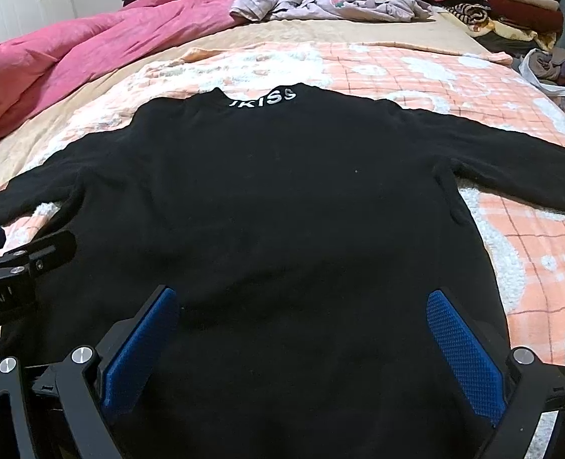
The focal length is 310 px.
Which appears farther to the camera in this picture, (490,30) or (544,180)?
(490,30)

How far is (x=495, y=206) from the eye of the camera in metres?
0.232

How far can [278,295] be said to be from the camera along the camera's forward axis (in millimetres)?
200

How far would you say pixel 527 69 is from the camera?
0.952 metres

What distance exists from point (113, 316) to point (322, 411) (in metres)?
0.159

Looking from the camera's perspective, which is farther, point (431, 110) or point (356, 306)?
point (431, 110)

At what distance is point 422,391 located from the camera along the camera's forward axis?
0.150m

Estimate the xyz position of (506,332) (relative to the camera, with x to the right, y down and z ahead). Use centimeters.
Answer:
(14.2, 7.0, 15.3)

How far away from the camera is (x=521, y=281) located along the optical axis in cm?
18.2

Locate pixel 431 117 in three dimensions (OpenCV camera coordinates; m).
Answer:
(0.183, -0.136, 0.331)

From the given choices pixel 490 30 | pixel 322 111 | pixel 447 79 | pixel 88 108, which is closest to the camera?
pixel 322 111

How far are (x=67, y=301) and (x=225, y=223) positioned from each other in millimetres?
157

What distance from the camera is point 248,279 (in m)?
0.206

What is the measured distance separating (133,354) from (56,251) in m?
0.101

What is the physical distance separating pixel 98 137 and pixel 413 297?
44.0 centimetres

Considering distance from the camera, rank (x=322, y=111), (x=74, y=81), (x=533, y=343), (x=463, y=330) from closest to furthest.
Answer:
(x=463, y=330) < (x=533, y=343) < (x=322, y=111) < (x=74, y=81)

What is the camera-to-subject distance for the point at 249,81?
474 millimetres

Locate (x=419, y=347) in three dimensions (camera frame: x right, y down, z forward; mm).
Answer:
(82, 74, 166)

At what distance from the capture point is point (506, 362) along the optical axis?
0.199ft

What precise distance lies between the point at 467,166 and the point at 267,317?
22.2 cm

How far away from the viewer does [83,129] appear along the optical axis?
413 mm

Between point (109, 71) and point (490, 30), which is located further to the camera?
point (490, 30)

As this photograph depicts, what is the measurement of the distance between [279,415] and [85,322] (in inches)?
6.31
